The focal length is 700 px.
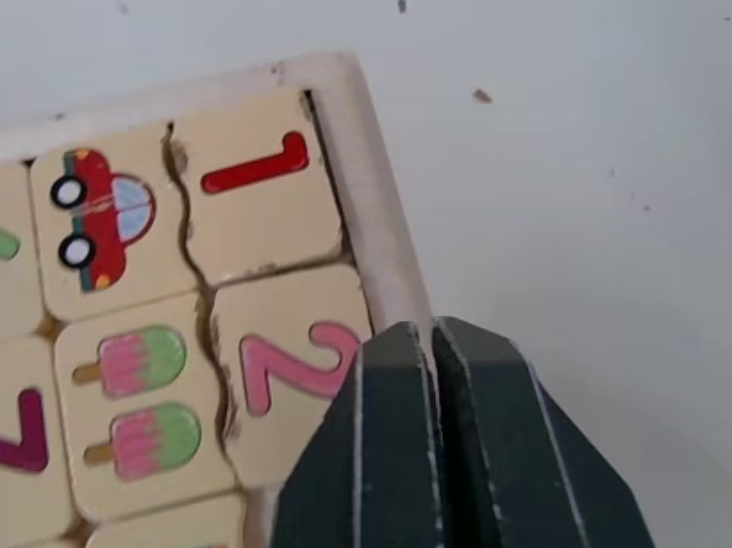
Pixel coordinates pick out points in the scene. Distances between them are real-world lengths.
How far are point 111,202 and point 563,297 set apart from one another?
3.37 inches

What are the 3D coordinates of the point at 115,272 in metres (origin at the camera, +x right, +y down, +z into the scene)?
(-0.046, 0.000, 0.127)

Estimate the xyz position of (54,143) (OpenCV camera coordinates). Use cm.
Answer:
(-6.2, -2.6, 13.7)

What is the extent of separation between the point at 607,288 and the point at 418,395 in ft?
0.21

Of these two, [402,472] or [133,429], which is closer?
[402,472]

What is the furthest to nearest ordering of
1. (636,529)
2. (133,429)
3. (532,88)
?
(532,88)
(133,429)
(636,529)

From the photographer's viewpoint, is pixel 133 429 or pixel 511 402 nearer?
pixel 511 402

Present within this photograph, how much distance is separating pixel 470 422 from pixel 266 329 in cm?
5.8

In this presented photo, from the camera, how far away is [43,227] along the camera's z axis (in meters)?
0.13

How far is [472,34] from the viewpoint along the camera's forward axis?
143 millimetres

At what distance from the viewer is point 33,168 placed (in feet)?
0.44

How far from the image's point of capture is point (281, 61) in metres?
0.14

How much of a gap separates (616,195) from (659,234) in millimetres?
11

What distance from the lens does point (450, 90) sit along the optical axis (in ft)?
0.46

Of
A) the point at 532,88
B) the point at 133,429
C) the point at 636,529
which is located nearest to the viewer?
the point at 636,529

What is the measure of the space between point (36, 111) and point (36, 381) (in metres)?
0.06

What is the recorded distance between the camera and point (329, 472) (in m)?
0.07

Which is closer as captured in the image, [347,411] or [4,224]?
[347,411]

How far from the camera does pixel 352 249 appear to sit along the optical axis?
0.419 ft

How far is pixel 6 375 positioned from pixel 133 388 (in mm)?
23

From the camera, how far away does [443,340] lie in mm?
98

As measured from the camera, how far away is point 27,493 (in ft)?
0.38

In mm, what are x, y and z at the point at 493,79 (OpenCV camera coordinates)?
(25, -39, 140)
